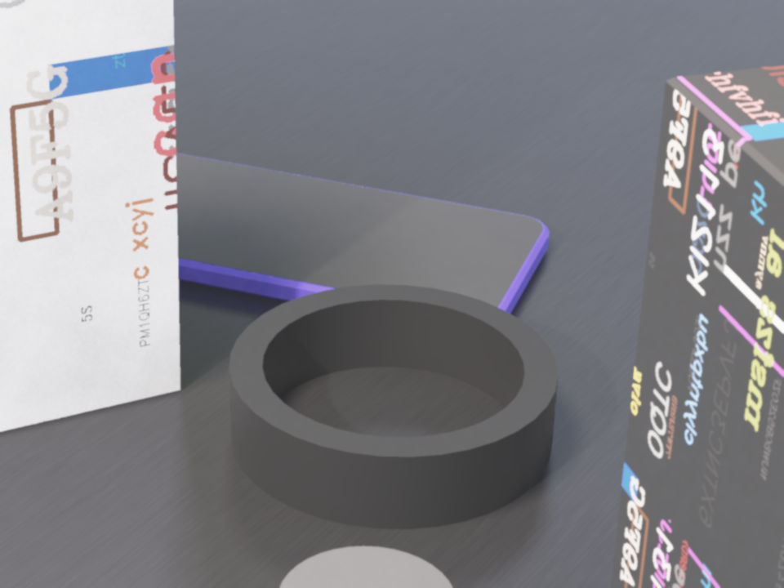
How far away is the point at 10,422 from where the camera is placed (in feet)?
1.978

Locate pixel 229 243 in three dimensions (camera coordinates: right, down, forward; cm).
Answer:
(-5.5, -1.7, 69.3)

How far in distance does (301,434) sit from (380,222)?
0.159 meters

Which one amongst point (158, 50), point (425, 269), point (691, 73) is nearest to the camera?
point (158, 50)

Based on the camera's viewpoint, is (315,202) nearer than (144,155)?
No

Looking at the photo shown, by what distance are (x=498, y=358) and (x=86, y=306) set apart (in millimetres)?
124

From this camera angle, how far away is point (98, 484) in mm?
583

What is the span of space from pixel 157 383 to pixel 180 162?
0.145 metres

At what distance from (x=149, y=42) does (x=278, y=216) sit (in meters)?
0.153

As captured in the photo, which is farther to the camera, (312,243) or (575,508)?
(312,243)

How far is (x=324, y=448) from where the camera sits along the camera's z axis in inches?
22.06

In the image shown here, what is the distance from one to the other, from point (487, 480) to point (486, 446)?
0.039 feet

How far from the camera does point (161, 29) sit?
56.7 centimetres

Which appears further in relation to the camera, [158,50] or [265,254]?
[265,254]

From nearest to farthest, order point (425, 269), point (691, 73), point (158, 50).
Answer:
point (158, 50) < point (425, 269) < point (691, 73)

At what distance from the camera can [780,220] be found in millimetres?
263

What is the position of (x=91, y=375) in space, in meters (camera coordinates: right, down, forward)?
(-0.088, 0.024, 0.609)

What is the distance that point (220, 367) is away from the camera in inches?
25.19

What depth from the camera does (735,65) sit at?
2.828 feet

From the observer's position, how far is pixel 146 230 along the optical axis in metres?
0.594

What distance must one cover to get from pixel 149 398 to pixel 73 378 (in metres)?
0.027

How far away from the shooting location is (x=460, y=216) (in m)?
0.716

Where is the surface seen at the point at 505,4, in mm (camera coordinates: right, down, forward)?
(50, -128, 913)
